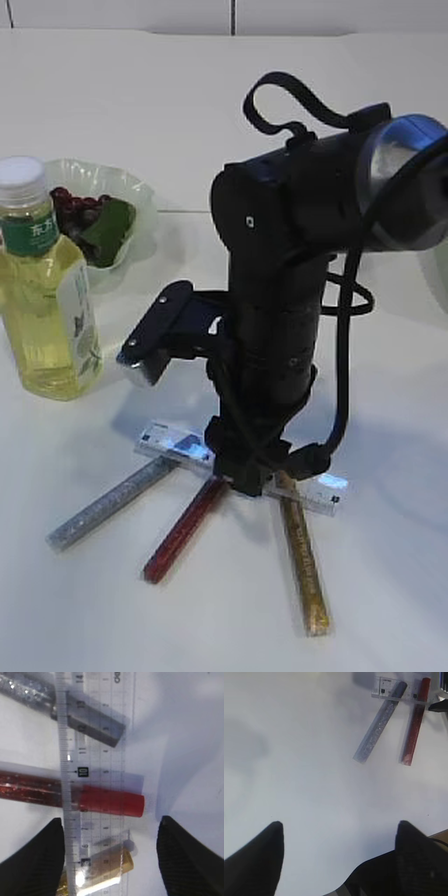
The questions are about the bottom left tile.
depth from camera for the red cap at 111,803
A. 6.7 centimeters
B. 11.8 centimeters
B

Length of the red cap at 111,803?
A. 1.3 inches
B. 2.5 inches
A

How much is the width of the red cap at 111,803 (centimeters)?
1.2 centimeters

